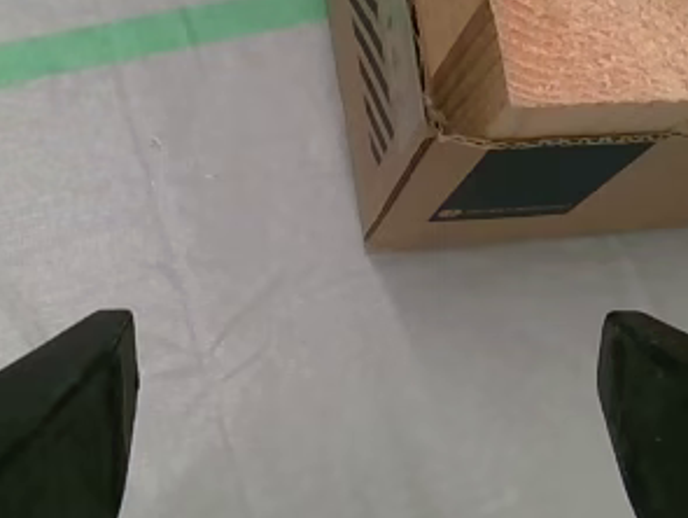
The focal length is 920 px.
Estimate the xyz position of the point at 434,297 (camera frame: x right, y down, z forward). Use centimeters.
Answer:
(3.0, 1.2, 30.9)

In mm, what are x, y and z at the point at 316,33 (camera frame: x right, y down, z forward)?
(-10, -82, 330)

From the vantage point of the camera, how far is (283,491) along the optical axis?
11.13 inches

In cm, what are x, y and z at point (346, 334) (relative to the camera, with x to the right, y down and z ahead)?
(0.0, 2.4, 30.0)

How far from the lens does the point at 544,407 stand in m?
0.304

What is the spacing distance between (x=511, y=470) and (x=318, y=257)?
9.1cm

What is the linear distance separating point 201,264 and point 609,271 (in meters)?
0.140

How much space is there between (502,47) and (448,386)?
4.57 inches

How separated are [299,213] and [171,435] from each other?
0.084 metres

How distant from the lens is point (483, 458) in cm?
29.6

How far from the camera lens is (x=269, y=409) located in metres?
0.289

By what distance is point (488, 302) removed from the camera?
0.311 meters

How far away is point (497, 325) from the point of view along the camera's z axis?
310mm

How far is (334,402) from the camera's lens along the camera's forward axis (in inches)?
11.55

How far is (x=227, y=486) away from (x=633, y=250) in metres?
0.160

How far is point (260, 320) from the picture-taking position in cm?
29.6

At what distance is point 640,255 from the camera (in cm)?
32.6

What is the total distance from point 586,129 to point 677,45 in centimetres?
3.3
